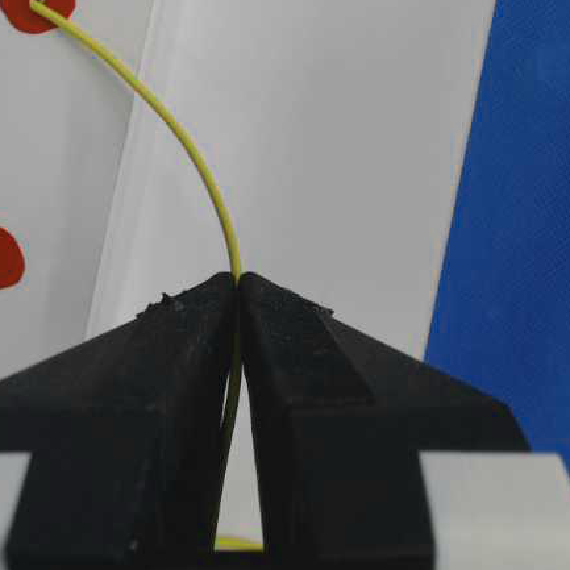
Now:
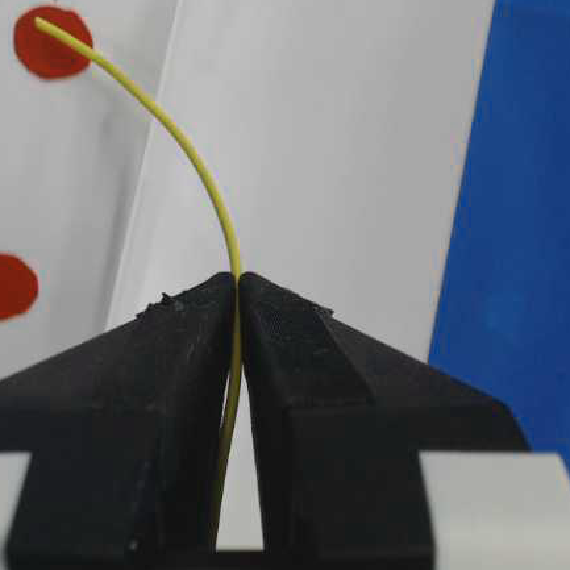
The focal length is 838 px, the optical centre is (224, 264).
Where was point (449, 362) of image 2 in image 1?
[491, 111]
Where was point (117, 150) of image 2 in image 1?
out of view
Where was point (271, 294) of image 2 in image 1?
on the gripper
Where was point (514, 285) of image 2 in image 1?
[558, 32]
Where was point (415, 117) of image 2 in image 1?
out of view
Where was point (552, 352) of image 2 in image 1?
out of view
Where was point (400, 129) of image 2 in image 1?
out of view
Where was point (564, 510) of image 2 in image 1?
on the gripper
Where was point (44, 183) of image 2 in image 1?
out of view
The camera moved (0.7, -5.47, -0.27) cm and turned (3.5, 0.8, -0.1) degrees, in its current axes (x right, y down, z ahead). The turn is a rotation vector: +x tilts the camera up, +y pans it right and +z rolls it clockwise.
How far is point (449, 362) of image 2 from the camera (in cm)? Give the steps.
Match in image 1: (491, 111)
Lens distortion: small
Without the rotation = (491, 111) rotated by (-3.5, -0.8, 0.1) degrees = (476, 164)
Parallax in y = 164 - 362 = -198 px
Pixels from centre = 164 - 264 = -100 px
Depth = (focal length * move down - pixels from centre * move ahead) / parallax = (838 * (-5.47) - (-100) * (-0.27)) / (-198) = (-4583.86 - 27) / (-198) = -4610.86 / (-198) = 23.3 cm
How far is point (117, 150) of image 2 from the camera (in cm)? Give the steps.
Match in image 1: out of view, so can't triangulate
Estimated depth: about 19.9 cm
